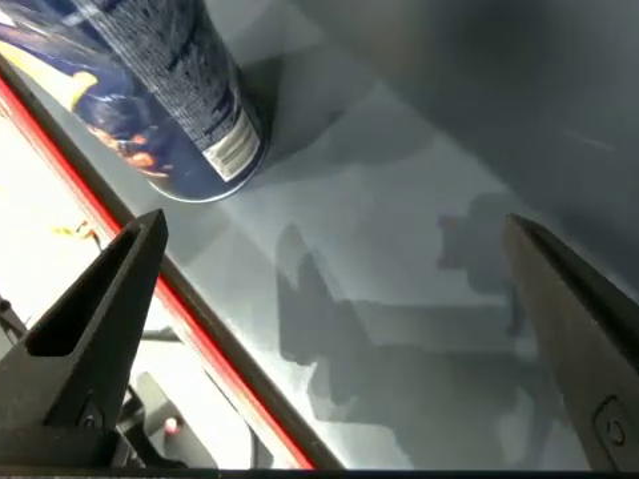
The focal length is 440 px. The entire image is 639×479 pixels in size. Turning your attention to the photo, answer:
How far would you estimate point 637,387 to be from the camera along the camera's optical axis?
0.243ft

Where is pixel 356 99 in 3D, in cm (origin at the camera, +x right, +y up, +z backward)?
(2.0, 7.6, -23.7)

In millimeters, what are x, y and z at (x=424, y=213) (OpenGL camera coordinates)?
(52, 13, -219)

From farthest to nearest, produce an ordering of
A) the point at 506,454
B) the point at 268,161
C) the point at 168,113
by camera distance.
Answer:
the point at 268,161 → the point at 506,454 → the point at 168,113

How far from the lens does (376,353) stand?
20.5cm

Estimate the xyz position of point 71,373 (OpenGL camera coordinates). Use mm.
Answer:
(-41, -22, -71)

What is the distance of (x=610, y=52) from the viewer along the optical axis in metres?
0.23

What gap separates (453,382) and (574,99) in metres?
0.16

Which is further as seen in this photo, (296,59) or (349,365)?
(296,59)

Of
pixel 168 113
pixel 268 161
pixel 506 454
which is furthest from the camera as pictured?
pixel 268 161

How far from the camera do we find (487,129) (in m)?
0.23

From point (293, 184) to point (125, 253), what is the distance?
13.4 centimetres

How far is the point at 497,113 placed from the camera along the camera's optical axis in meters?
0.23

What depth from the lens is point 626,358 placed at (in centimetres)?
7.7

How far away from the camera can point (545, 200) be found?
0.21 m

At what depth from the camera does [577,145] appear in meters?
0.22

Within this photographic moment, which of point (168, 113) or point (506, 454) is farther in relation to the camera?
point (506, 454)

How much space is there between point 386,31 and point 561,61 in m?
0.09

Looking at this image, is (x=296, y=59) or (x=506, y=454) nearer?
(x=506, y=454)

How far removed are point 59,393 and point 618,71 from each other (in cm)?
27.4

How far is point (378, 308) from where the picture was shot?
0.689 ft

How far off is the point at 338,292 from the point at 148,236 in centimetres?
12.0
